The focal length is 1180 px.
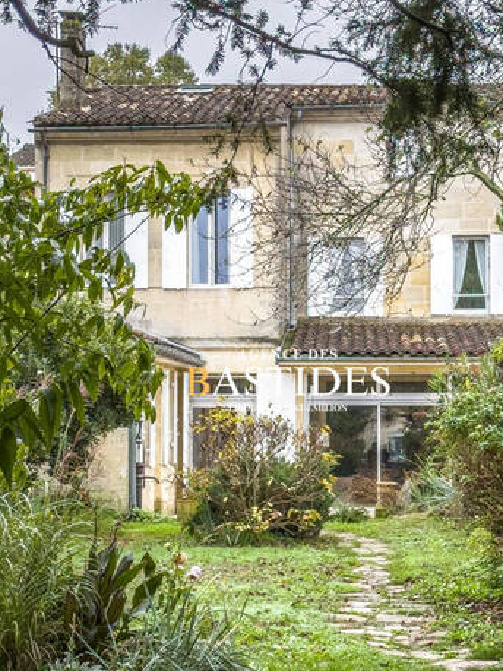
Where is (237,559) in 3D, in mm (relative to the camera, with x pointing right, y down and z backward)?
(-152, 2453, -12848)

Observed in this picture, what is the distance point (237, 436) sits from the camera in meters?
14.9

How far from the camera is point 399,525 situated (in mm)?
17060

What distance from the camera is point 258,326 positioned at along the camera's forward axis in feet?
69.8

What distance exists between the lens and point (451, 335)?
68.5ft

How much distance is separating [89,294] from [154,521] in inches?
572

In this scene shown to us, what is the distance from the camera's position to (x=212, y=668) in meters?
6.09

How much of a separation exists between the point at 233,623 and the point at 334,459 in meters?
9.48

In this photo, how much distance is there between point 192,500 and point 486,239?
889 cm

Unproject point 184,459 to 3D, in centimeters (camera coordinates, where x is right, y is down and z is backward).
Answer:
(-120, 225, -2131)

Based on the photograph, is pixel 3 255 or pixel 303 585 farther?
pixel 303 585

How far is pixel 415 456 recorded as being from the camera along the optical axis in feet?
67.3

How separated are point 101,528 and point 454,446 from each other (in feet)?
17.8

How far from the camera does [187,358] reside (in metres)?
19.7

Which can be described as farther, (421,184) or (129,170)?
(421,184)

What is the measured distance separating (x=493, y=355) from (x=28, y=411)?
487 inches

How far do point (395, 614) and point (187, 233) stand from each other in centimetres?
1263

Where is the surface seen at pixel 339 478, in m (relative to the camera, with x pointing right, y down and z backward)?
(1.63, 2.64, -21.54)

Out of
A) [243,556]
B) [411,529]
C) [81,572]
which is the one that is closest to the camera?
[81,572]

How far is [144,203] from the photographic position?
3221 mm

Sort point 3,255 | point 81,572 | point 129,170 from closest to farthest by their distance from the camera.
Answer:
point 3,255 < point 129,170 < point 81,572

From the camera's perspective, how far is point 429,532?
1546 centimetres

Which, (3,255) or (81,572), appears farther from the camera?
(81,572)
